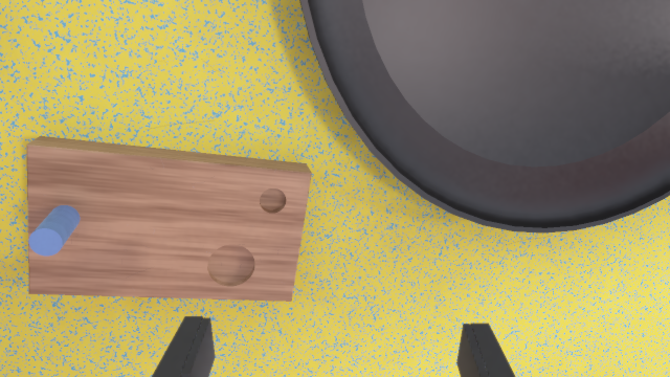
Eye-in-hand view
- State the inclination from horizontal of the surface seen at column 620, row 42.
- 0°.
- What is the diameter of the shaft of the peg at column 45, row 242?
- 1.0 cm.
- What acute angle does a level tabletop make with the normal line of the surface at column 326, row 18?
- 60°.
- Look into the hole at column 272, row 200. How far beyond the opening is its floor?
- 0.4 cm.
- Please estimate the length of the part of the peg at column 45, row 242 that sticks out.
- 2.2 cm.
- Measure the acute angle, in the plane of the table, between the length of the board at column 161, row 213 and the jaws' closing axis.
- 9°.
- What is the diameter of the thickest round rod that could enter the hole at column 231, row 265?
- 2.0 cm.
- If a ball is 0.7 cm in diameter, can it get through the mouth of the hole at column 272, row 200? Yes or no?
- Yes.
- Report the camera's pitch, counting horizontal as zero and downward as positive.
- 67°.
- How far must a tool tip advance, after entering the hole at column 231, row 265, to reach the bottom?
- 0.3 cm.
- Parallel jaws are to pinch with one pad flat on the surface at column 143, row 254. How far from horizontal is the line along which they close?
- 90°.
